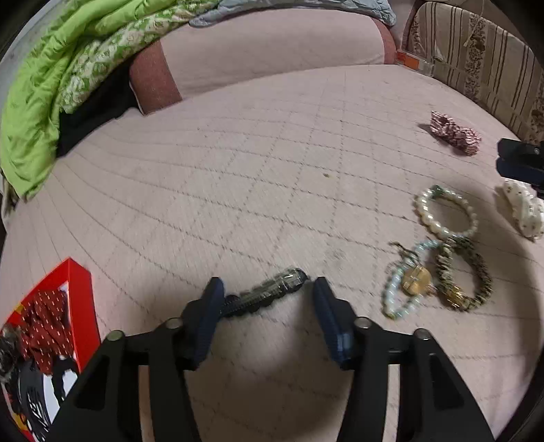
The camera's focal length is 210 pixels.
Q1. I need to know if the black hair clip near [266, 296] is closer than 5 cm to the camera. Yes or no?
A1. no

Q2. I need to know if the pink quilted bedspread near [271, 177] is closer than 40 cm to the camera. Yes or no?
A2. yes

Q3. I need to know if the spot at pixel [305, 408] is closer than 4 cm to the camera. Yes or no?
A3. no

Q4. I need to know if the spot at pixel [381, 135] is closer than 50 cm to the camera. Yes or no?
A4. yes

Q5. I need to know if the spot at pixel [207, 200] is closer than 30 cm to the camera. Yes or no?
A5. yes

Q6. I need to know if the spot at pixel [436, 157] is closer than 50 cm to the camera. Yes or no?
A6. yes

